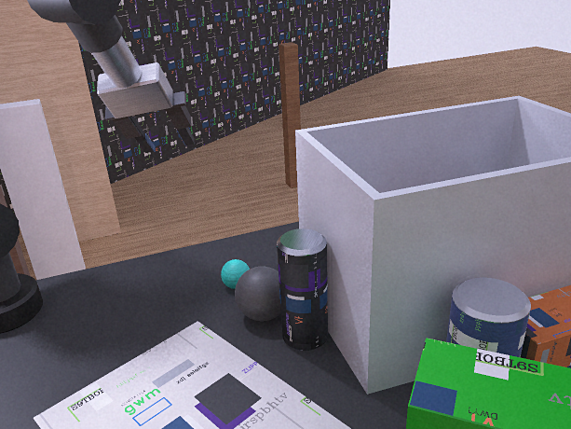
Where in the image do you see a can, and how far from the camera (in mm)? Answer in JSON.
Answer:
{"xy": [303, 288], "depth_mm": 561}

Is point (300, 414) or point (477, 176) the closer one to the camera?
point (477, 176)

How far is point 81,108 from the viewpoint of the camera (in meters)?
2.301

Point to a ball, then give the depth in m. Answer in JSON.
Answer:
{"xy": [259, 294], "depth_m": 0.618}

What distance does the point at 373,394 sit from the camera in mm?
541

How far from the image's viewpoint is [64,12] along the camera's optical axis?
0.583 meters

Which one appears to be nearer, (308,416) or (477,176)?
(477,176)

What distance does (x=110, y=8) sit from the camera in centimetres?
60.5

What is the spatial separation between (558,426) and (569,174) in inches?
10.89

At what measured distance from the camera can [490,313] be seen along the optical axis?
45.8 centimetres

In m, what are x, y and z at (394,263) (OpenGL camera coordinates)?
(0.098, -0.044, -0.479)

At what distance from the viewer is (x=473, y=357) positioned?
348mm

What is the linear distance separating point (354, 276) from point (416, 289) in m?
0.059

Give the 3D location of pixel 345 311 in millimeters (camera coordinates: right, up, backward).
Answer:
(63, -103, -562)

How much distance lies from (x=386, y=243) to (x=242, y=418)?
225mm

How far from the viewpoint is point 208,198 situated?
2.918m

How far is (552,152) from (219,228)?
2.062 meters

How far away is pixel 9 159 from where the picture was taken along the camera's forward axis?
1.925 meters
